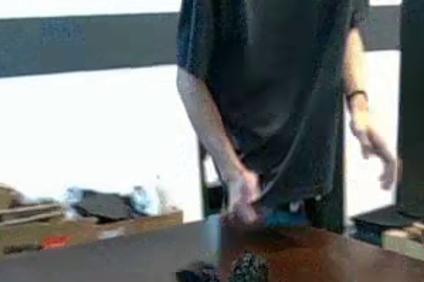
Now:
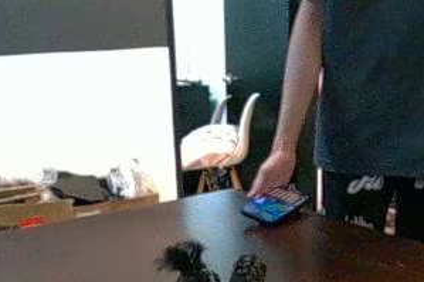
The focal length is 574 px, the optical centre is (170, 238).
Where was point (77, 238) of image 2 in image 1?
[91, 263]
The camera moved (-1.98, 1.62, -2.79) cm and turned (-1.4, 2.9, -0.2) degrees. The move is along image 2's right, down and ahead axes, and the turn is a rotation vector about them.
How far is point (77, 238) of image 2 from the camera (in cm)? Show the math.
Match in image 1: (91, 263)
Lens distortion: small
Corrected for the turn = (91, 263) rotated by (1.4, -2.9, 0.2) degrees = (61, 249)
Disparity in x = 61 - 77 = -16 px
Pixels from centre = 61 - 170 = -109 px
Depth = (focal length * move right - pixels from centre * move ahead) / disparity = (574 * (-1.98) - (-109) * (-2.79)) / (-16) = (-1136.52 - 304.11) / (-16) = -1440.63 / (-16) = 90.0 cm
